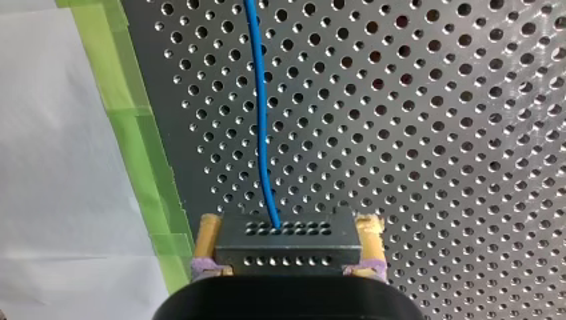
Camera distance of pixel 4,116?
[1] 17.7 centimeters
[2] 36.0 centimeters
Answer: 2
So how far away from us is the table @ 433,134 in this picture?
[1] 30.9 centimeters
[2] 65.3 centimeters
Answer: 1
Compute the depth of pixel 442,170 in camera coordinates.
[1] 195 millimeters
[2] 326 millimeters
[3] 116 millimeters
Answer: 2
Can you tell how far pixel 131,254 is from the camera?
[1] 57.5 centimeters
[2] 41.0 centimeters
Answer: 2
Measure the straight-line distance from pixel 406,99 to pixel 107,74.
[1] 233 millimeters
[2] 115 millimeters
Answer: 1
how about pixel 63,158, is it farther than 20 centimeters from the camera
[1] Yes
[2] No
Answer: 1
